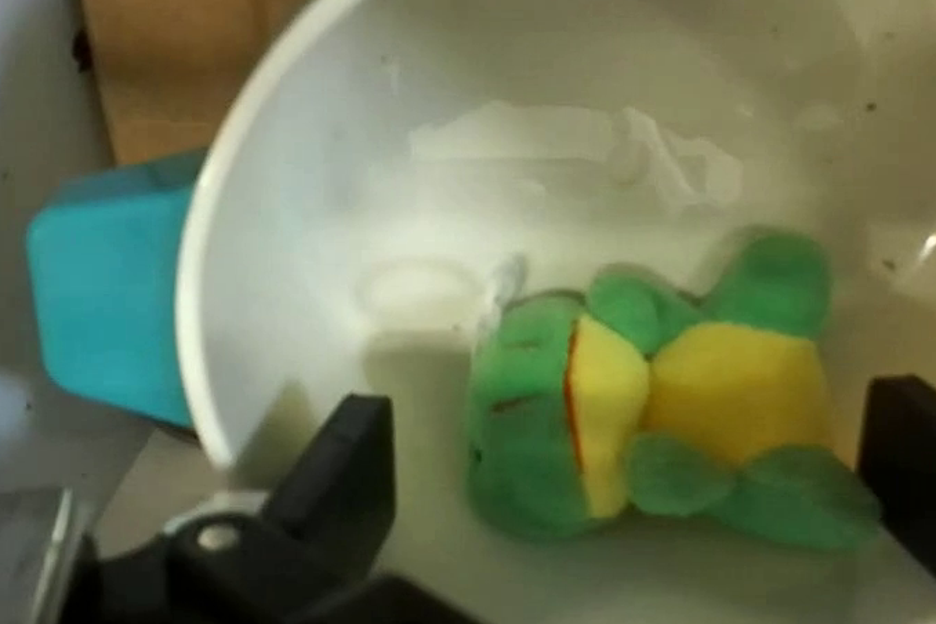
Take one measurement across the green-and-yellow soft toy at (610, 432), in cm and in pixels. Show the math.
True size ≈ 5.7 cm
Endpoints: (471, 462), (826, 387)
Apparent size = sqrt((826 - 471)^2 + (462 - 387)^2) = 363 px
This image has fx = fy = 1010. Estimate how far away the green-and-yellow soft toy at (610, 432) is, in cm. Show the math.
Distance = focal length * true size / apparent size = 1010 * 5.7 / 363 = 15.9 cm
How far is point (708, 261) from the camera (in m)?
0.172
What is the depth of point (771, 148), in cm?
16.2
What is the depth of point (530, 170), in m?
0.166
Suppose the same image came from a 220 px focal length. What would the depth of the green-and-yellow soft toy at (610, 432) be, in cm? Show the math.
Distance = focal length * true size / apparent size = 220 * 5.7 / 363 = 3.5 cm
